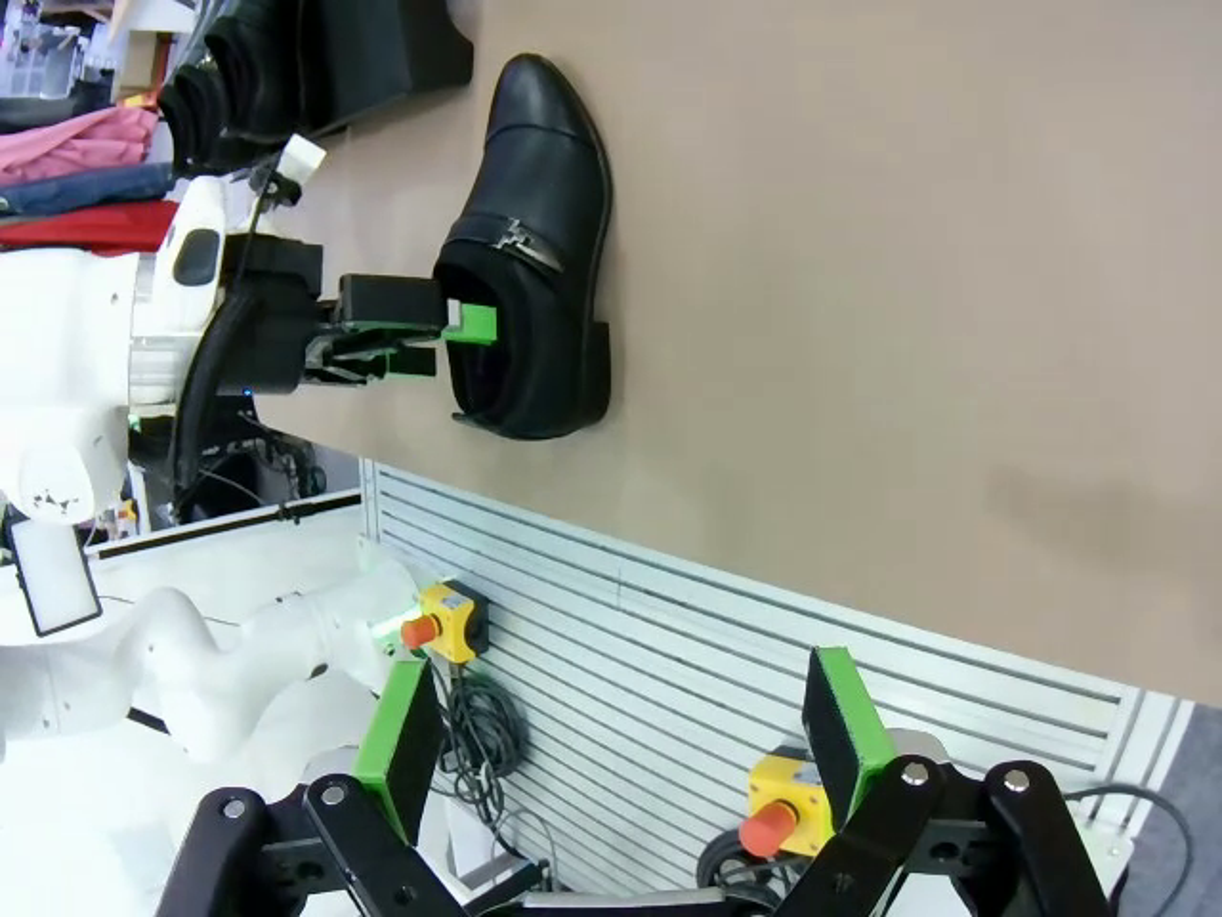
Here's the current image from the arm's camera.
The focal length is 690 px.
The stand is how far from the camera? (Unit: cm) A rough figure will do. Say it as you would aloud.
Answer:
forty-eight centimetres
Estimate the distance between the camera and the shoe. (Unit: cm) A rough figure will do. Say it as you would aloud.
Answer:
forty centimetres
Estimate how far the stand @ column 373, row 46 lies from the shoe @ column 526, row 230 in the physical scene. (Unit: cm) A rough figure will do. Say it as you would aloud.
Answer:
twenty-six centimetres
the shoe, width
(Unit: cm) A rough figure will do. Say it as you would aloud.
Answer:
ten centimetres
